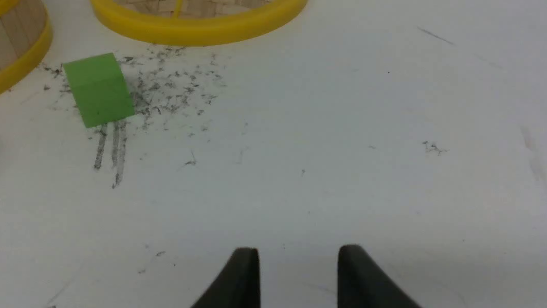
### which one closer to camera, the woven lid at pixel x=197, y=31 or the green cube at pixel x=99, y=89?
The green cube.

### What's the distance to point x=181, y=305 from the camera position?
9.0 in.

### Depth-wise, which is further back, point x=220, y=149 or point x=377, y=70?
Point x=377, y=70.

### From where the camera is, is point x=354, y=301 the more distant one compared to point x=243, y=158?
No.

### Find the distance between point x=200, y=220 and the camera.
10.4 in.

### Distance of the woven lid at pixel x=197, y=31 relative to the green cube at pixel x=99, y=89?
4.4 in.

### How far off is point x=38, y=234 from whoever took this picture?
10.2 in.

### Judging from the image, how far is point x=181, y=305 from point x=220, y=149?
4.4 in.

